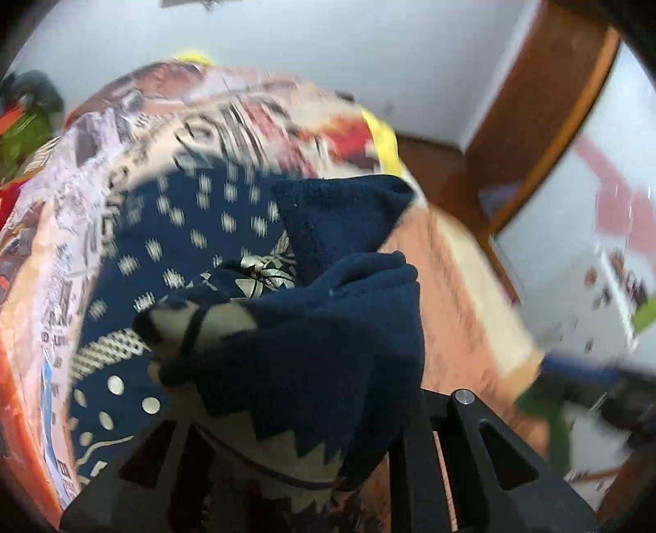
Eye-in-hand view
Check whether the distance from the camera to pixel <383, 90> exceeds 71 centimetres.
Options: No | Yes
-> Yes
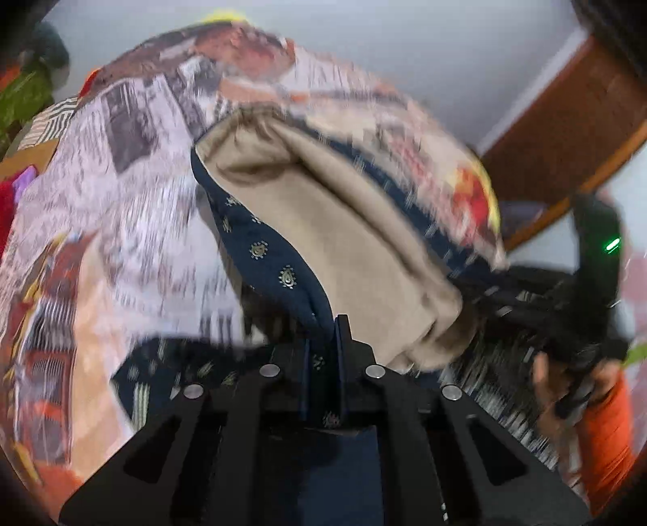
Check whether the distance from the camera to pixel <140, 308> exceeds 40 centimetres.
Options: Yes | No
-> No
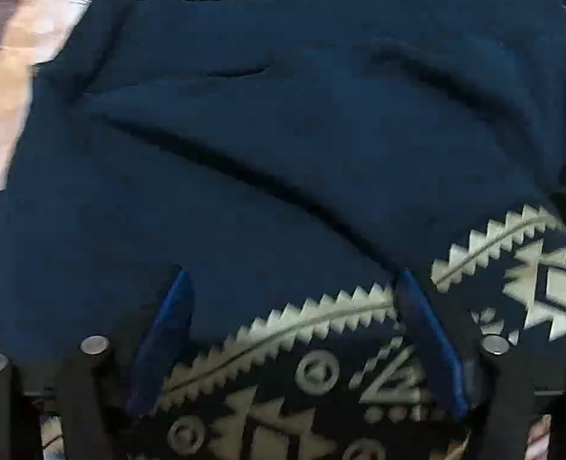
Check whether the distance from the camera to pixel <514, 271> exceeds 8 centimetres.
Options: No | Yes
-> Yes
